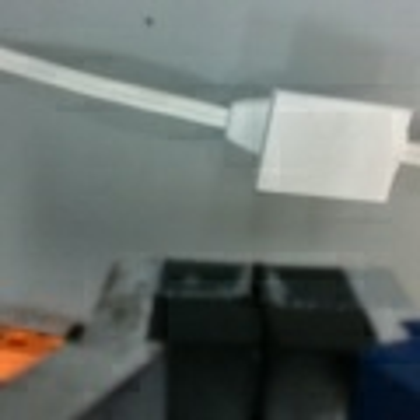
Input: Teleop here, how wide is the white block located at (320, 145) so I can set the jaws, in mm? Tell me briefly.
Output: My estimate is 28 millimetres.
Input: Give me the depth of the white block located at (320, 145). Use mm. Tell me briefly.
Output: 161 millimetres.
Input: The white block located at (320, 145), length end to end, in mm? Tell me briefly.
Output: It measures roughly 42 millimetres.
